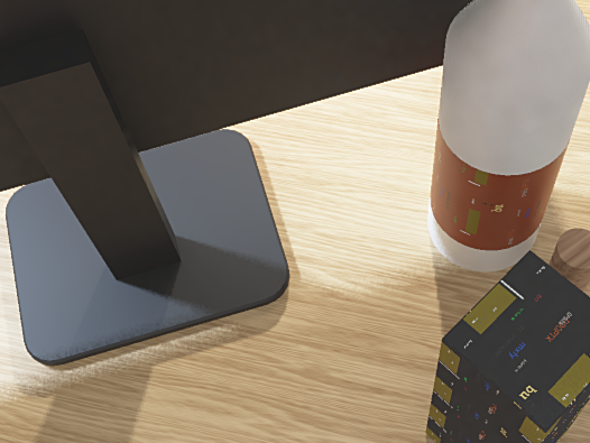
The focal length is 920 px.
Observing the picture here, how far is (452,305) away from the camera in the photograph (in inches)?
28.63

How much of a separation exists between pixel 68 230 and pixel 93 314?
3.22 inches

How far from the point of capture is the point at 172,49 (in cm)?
56.4

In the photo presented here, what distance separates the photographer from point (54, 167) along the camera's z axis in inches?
23.22

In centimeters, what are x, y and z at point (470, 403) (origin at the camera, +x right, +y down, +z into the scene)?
(10.2, 10.6, 54.4)

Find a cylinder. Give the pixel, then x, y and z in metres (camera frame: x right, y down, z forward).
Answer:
[578,256], at (0.206, 0.025, 0.678)

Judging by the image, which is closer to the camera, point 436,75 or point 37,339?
point 37,339

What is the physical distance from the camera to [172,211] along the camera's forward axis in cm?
77.4

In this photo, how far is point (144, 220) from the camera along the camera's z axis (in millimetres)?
679

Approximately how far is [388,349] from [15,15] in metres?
0.376

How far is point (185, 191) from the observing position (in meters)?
0.782

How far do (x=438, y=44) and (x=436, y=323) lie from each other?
0.219 m

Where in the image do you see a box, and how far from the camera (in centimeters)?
[521,370], 48.9 centimeters

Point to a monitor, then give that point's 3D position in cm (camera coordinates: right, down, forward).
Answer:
(147, 81), at (-9.4, -8.9, 58.3)

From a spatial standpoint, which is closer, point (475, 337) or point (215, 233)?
point (475, 337)

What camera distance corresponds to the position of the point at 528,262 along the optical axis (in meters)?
0.516

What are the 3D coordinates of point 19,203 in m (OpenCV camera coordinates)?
(-0.237, -0.015, 0.790)

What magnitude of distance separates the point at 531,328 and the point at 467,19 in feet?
0.591

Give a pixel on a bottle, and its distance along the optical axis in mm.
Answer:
[508, 109], 534 mm

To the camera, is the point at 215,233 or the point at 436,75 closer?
the point at 215,233

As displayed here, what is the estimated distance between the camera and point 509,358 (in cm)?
49.2
